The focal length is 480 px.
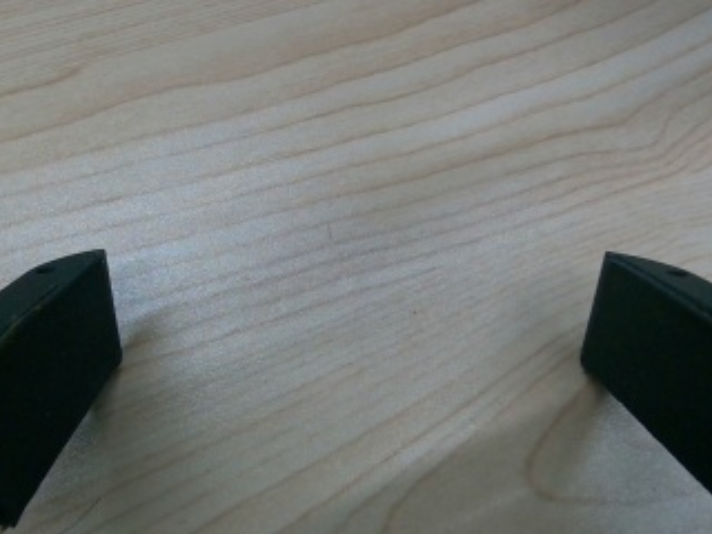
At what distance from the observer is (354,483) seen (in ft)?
0.32

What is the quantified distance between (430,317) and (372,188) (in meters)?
0.04

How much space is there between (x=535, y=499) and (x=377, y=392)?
0.125ft

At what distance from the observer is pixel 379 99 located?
0.14 meters

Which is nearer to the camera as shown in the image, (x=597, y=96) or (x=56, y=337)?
(x=56, y=337)

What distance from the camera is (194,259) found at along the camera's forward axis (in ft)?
0.39

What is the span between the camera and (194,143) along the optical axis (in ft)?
0.43

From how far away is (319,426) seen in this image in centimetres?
10.3

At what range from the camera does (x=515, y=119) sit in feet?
0.48

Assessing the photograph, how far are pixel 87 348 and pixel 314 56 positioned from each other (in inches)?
4.45

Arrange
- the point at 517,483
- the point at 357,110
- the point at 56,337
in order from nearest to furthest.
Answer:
the point at 56,337 → the point at 517,483 → the point at 357,110

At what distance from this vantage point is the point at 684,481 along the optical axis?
105 millimetres

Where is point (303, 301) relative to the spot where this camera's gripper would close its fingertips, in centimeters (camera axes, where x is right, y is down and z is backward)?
(-1.2, 0.6, -0.3)

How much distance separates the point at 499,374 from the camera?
11.2 cm

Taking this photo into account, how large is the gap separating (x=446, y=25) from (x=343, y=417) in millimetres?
131

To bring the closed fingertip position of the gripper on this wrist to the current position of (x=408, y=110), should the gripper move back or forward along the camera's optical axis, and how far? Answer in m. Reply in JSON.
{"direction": "forward", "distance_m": 0.032}

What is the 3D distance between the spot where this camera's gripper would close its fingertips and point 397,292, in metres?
0.01

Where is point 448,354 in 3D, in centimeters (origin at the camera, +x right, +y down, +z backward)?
(2.1, 2.0, -11.3)

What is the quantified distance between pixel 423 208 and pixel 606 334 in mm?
55

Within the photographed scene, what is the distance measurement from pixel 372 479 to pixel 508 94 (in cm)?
11.7

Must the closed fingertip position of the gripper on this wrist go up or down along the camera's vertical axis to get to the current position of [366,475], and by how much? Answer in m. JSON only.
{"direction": "down", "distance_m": 0.041}

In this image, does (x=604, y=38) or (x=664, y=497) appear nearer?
(x=664, y=497)

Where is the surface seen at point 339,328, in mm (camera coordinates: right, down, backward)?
(-4, 14, -113)

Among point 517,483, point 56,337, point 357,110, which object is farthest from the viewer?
point 357,110

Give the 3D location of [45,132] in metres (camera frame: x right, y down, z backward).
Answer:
(-0.089, -0.039, -0.130)

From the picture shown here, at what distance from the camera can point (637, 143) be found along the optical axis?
5.78 inches

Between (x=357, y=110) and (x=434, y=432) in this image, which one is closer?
(x=434, y=432)
